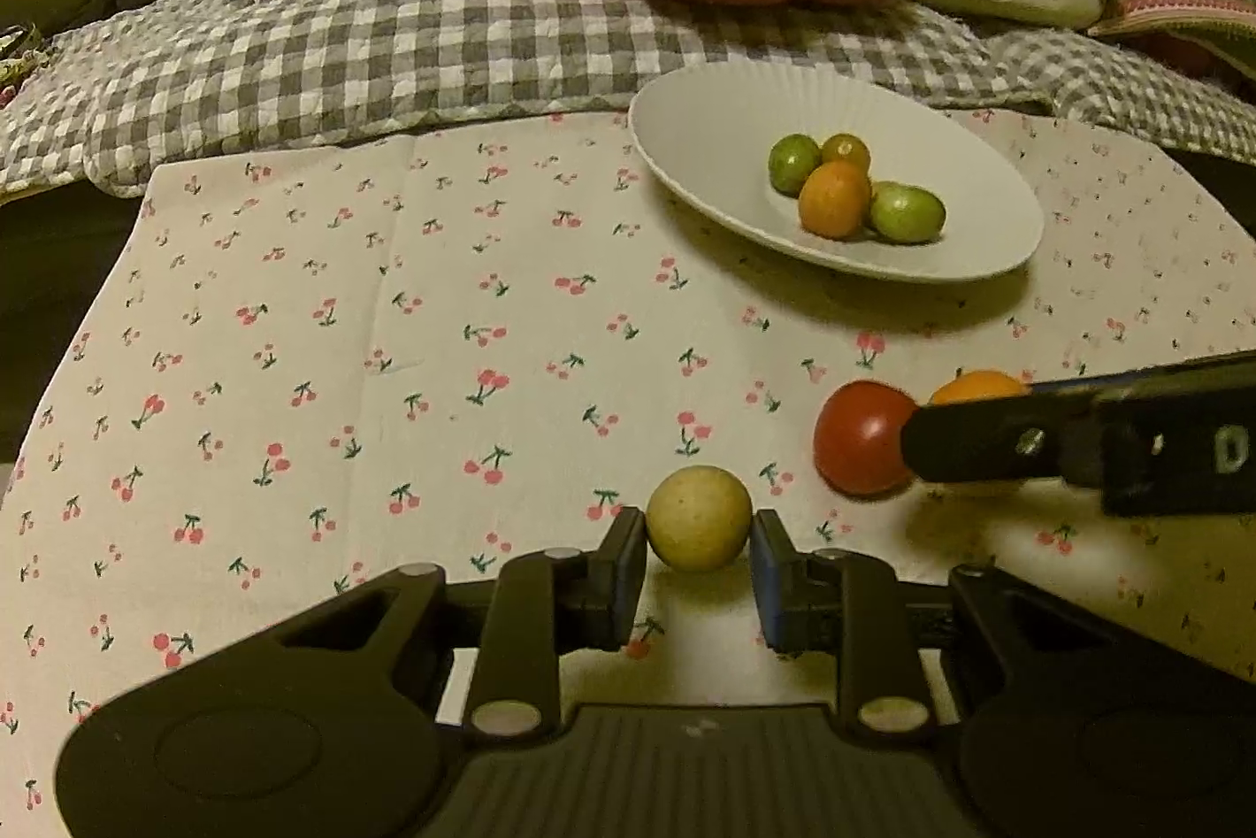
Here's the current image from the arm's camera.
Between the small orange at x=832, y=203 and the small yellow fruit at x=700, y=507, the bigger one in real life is the small orange.
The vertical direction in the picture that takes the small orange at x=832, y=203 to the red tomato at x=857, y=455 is down.
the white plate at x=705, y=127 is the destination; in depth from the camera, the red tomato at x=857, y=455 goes farther
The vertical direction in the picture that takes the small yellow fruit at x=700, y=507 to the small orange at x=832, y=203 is up.
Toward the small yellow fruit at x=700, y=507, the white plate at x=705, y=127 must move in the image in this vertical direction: down.
